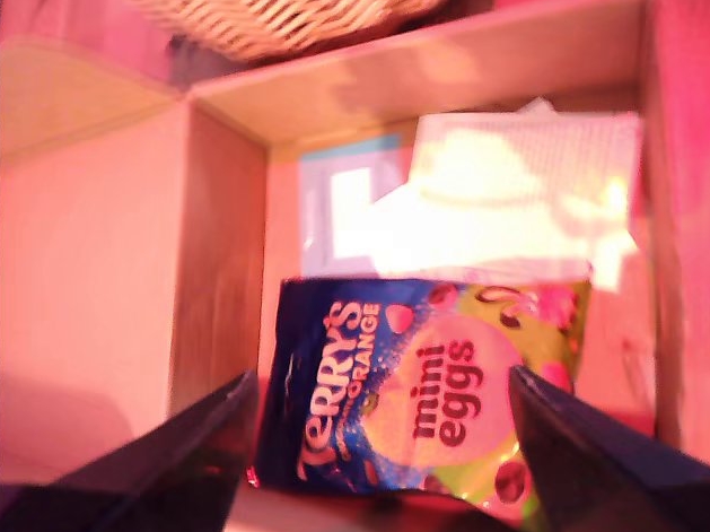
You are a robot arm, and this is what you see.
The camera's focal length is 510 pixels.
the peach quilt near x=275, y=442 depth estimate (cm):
peach quilt not found
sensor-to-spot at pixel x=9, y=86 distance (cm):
24
